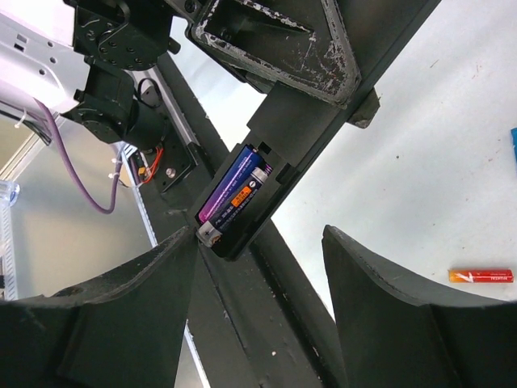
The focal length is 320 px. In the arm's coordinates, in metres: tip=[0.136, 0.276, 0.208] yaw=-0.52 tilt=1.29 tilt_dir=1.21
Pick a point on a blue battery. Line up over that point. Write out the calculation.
Blue battery: pixel (211, 232)
Where the gripper would land: (259, 231)
Error right in the picture ≈ -0.018 m
Error up in the picture ≈ 0.000 m
Picture right, in the arm's axes = (cos(yaw), sin(yaw)) = (cos(-0.52), sin(-0.52)) = (0.868, -0.497)
Picture up, in the arm's axes = (-sin(yaw), cos(yaw)) = (0.497, 0.868)
Move = error right * picture right + error up * picture up = -0.018 * (0.868, -0.497) + 0.000 * (0.497, 0.868) = (-0.016, 0.009) m
Goal = tip + move = (0.136, 0.276) + (-0.016, 0.009) = (0.120, 0.285) m
Distance to move = sqrt((-0.016)^2 + 0.009^2) = 0.018 m
Already lined up (within 0.02 m)? 0.018 < 0.02, so yes
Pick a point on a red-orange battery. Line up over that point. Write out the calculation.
Red-orange battery: pixel (456, 275)
Where the gripper would land: (259, 231)
Error right in the picture ≈ 0.081 m
Error up in the picture ≈ -0.007 m
Picture right, in the arm's axes = (cos(yaw), sin(yaw)) = (cos(-0.52), sin(-0.52)) = (0.868, -0.497)
Picture up, in the arm's axes = (-sin(yaw), cos(yaw)) = (0.497, 0.868)
Move = error right * picture right + error up * picture up = 0.081 * (0.868, -0.497) + (-0.007) * (0.497, 0.868) = (0.067, -0.046) m
Goal = tip + move = (0.136, 0.276) + (0.067, -0.046) = (0.203, 0.230) m
Distance to move = sqrt(0.067^2 + (-0.046)^2) = 0.081 m
Already lined up (within 0.02 m)? 0.081 >= 0.02, so no
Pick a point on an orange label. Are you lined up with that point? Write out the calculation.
Orange label: pixel (246, 190)
Where the gripper would land: (259, 231)
Error right in the picture ≈ 0.001 m
Error up in the picture ≈ 0.017 m
Picture right, in the arm's axes = (cos(yaw), sin(yaw)) = (cos(-0.52), sin(-0.52)) = (0.868, -0.497)
Picture up, in the arm's axes = (-sin(yaw), cos(yaw)) = (0.497, 0.868)
Move = error right * picture right + error up * picture up = 0.001 * (0.868, -0.497) + 0.017 * (0.497, 0.868) = (0.009, 0.014) m
Goal = tip + move = (0.136, 0.276) + (0.009, 0.014) = (0.145, 0.290) m
Distance to move = sqrt(0.009^2 + 0.014^2) = 0.017 m
Lined up (within 0.02 m)? 0.017 < 0.02, so yes
